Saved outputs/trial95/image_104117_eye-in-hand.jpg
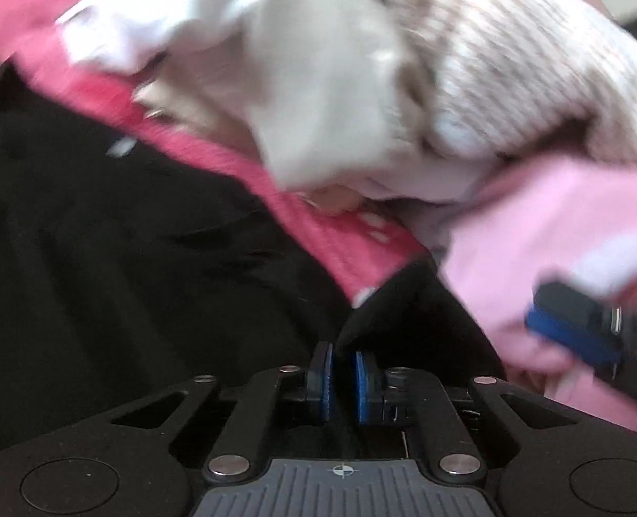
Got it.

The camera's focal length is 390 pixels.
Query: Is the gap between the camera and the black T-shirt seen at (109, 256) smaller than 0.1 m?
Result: no
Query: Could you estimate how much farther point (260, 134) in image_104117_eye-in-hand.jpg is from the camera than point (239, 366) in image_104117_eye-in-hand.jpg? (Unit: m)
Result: 0.076 m.
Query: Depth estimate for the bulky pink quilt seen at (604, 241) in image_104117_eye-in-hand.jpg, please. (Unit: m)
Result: Roughly 0.218 m.
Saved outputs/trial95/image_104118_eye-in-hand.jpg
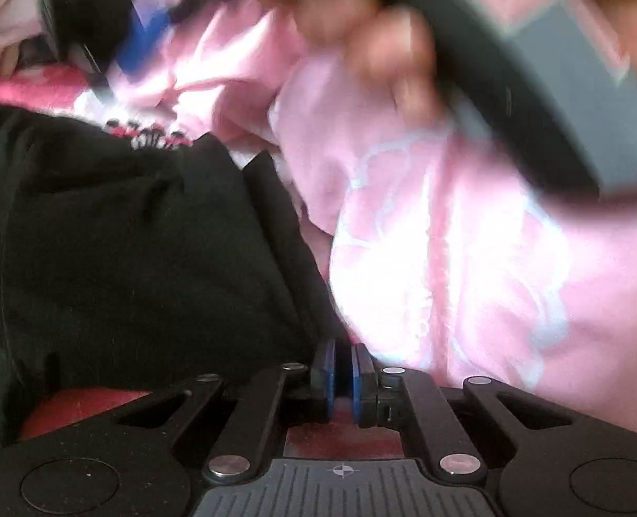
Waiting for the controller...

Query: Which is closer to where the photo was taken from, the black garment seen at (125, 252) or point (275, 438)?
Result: I'd say point (275, 438).
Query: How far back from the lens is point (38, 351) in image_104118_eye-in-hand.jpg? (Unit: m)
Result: Estimated at 0.095 m.
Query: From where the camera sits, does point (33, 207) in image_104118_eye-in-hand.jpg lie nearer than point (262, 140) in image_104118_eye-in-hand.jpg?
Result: yes
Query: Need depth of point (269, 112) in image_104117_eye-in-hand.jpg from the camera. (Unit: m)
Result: Looks like 0.238 m.
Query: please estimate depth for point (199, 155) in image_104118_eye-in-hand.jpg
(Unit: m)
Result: About 0.201 m from the camera.
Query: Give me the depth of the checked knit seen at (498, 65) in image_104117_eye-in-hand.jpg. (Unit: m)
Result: Roughly 0.207 m.
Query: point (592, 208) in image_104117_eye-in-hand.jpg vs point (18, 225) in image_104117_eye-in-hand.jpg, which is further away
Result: Point (592, 208) in image_104117_eye-in-hand.jpg, it's more distant.
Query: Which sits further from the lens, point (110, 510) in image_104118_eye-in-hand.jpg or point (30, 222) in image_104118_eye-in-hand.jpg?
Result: point (30, 222) in image_104118_eye-in-hand.jpg
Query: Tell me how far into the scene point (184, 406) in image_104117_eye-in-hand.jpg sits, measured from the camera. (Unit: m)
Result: Approximately 0.079 m.
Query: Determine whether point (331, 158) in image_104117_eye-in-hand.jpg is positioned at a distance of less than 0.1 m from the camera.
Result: no
